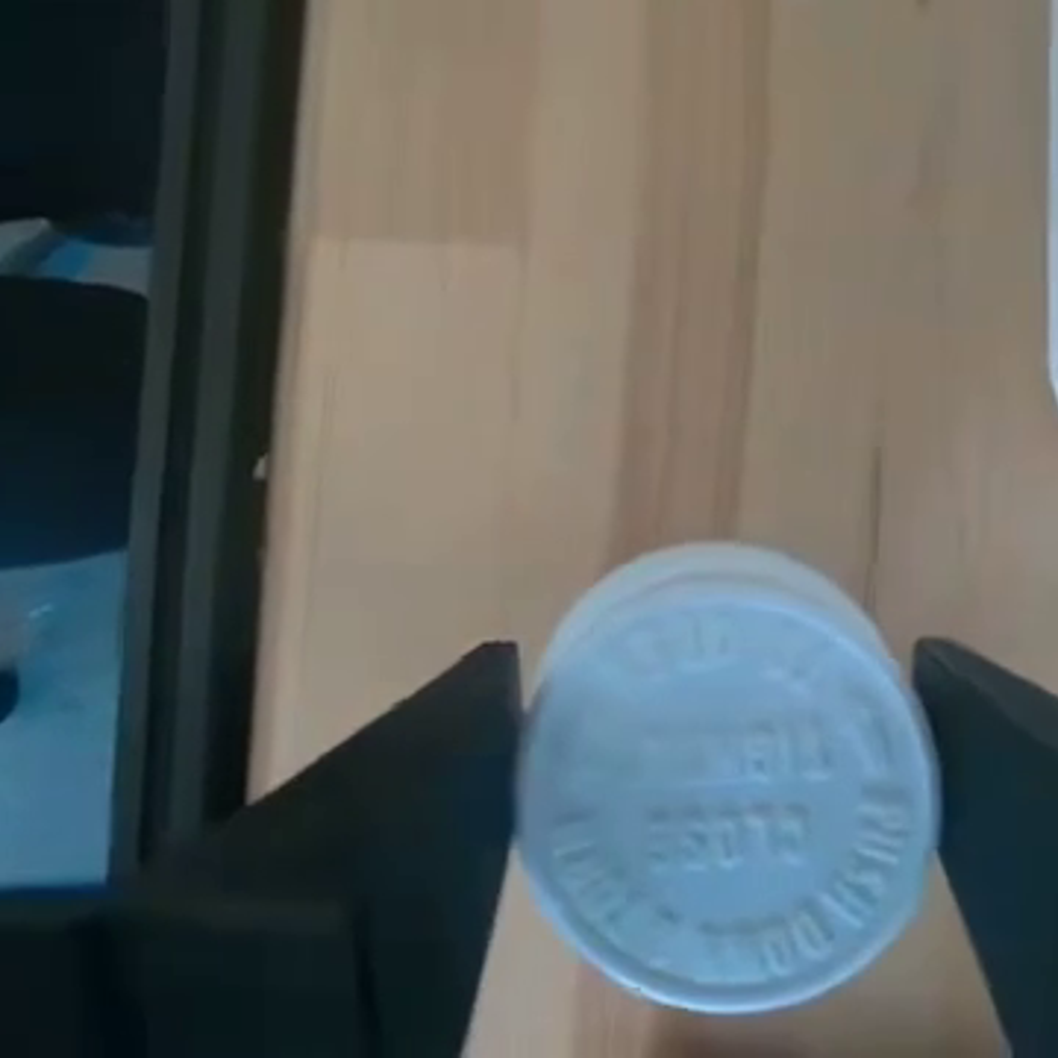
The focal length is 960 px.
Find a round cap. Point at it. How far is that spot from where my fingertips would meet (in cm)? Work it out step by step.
Where the fingertips would meet: pixel (730, 691), depth ≈ 10.9 cm
Round cap: pixel (730, 803), depth ≈ 8.9 cm
Ahead = object depth - fingertip depth = 8.9 - 10.9 = -2.0 cm
Right of the fingertips ≈ -0.2 cm
Down from the fingertips ≈ 0.7 cm
Distance = sqrt(ahead^2 + right^2 + down^2) = sqrt((-2.0)^2 + (-0.2)^2 + 0.7^2) = 2.1 cm
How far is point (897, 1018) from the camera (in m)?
0.185
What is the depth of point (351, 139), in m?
0.190
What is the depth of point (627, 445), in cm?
18.6
